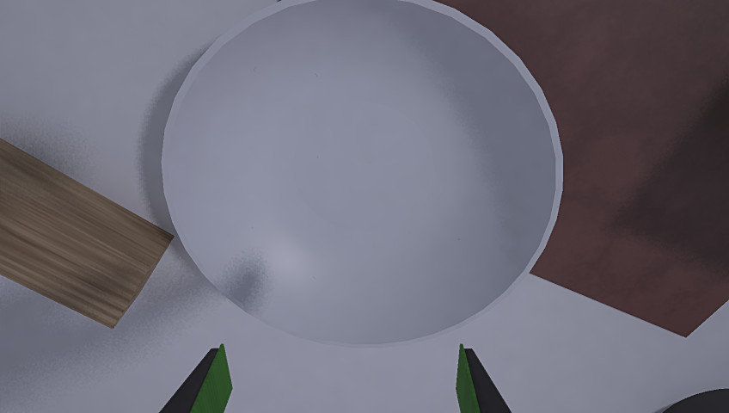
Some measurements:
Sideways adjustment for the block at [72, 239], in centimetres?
left: 15.2 centimetres
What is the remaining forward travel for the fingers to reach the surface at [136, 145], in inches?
5.6 inches
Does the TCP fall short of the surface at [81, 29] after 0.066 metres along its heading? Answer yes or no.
yes
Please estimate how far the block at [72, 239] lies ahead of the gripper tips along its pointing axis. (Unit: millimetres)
111 millimetres
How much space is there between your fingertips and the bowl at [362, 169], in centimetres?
13.3 centimetres
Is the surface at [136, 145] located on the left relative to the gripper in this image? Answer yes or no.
yes
